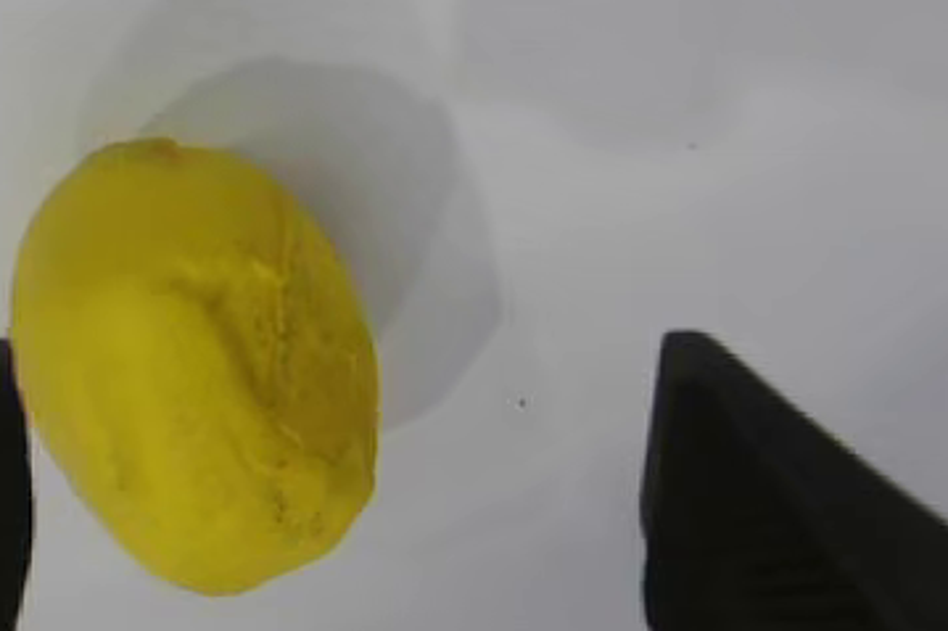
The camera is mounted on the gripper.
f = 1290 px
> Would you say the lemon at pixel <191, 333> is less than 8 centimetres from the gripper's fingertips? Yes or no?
Yes
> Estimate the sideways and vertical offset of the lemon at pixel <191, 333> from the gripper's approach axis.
Left 1.9 centimetres, down 2.4 centimetres
